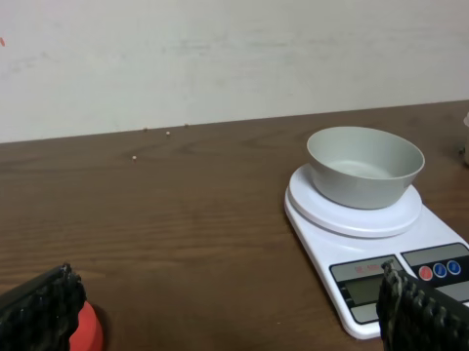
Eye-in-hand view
side shift to align with the scale at (353,238):
5 inches right
the scale at (353,238) forward separation from fingertips along the gripper's axis:
7 inches
